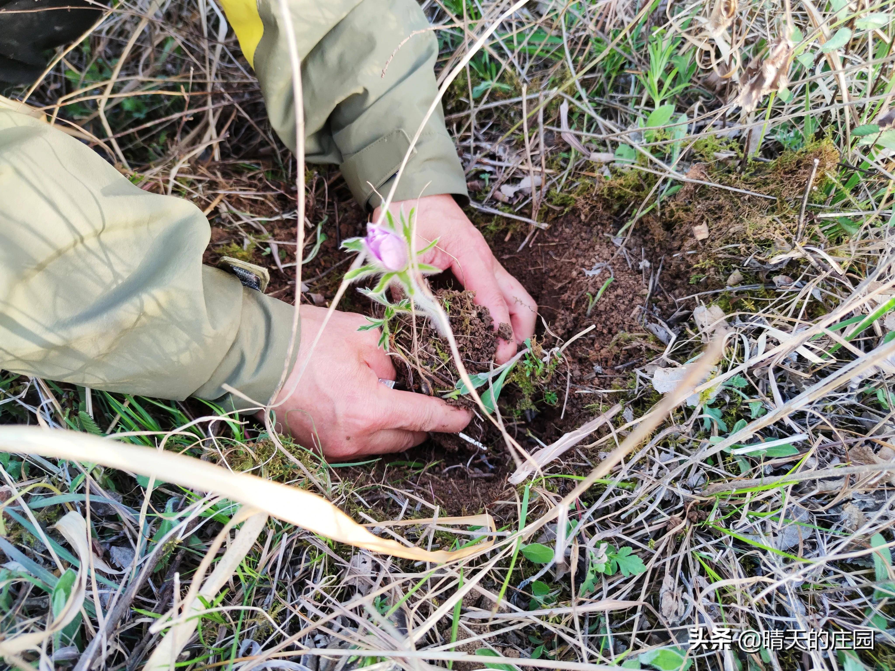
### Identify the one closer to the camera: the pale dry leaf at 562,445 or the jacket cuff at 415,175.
the pale dry leaf

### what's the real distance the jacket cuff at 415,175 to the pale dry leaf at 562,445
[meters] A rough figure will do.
0.27 meters

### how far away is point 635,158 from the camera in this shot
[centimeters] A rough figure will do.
57 centimeters

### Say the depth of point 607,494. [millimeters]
469 millimeters

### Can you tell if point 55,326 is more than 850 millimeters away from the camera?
no

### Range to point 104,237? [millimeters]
455 millimeters

